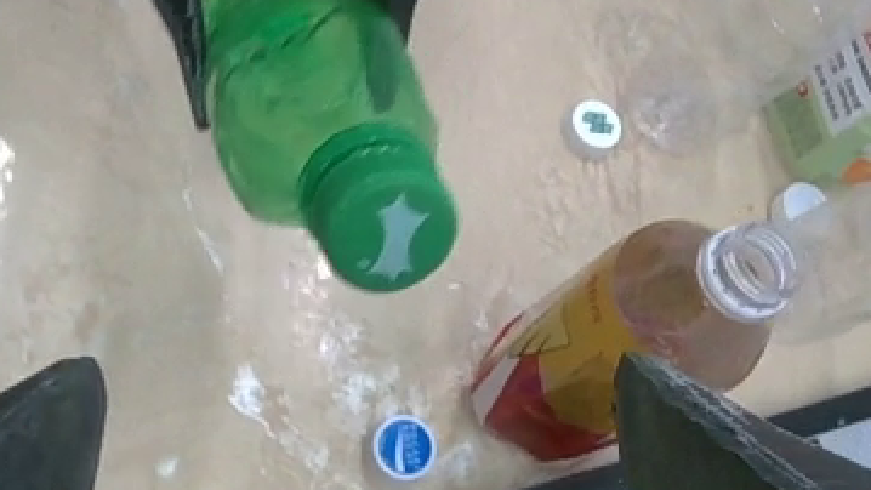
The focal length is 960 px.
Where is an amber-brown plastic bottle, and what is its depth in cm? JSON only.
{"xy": [682, 292], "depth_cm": 31.5}
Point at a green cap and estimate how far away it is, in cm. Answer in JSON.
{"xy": [377, 200], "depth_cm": 19.2}
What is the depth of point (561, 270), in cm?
48.8
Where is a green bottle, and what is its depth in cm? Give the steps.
Position in the image: (323, 122)
Edges: (219, 159), (419, 83)
Apparent span = sqrt((419 - 219)^2 + (159 - 83)^2) = 214 px
Physical span ≈ 5.3 cm
Distance from the camera = focal length * physical span / apparent span = 960 * 5.3 / 214 = 23.8 cm
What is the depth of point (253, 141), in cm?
22.6
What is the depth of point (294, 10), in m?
0.25
